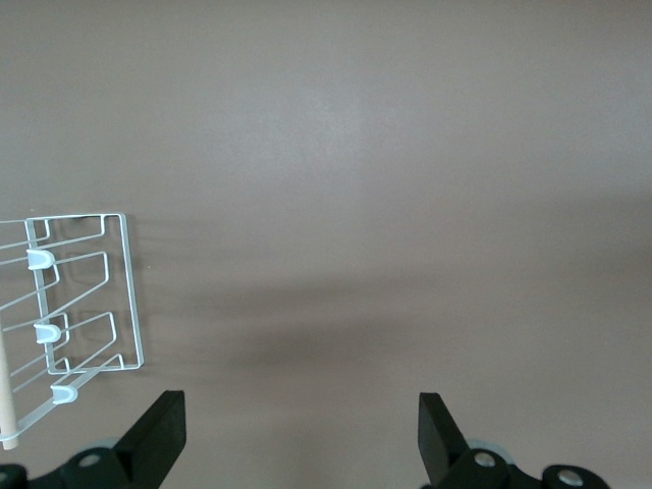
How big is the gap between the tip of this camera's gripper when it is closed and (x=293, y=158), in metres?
0.421

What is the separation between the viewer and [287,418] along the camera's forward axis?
1.981ft

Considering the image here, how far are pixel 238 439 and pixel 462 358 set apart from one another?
365 millimetres

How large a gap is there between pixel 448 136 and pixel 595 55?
0.222m

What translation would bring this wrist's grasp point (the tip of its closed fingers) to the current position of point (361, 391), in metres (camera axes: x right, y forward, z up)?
(0.059, 0.435, -0.155)

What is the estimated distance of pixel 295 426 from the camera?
607 mm

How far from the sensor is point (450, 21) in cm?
51.6

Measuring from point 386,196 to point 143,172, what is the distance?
1.105 ft

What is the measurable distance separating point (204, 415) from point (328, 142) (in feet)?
1.465

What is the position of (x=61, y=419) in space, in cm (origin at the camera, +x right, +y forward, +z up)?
(-40.8, 59.7, -26.0)

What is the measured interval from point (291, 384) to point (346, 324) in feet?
0.411

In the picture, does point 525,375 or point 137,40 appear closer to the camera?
point 137,40

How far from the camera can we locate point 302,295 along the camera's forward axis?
573mm

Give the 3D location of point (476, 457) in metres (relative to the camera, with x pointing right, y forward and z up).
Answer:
(0.039, 0.105, -0.056)

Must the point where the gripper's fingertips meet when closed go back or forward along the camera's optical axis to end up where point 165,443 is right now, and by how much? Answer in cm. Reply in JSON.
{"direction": "back", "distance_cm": 3.2}

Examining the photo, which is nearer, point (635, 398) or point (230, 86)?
point (230, 86)

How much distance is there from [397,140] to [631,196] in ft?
1.139

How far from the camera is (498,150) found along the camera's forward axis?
1.788ft

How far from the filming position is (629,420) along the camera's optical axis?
2.026 feet

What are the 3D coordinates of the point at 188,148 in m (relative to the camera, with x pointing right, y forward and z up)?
(-0.190, 0.535, 0.137)

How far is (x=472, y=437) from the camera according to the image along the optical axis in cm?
61.5

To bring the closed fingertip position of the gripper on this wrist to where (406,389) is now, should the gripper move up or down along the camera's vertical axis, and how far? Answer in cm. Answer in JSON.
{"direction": "down", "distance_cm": 15.2}

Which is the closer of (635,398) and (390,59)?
(390,59)

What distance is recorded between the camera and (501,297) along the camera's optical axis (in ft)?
1.905

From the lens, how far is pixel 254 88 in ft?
1.719
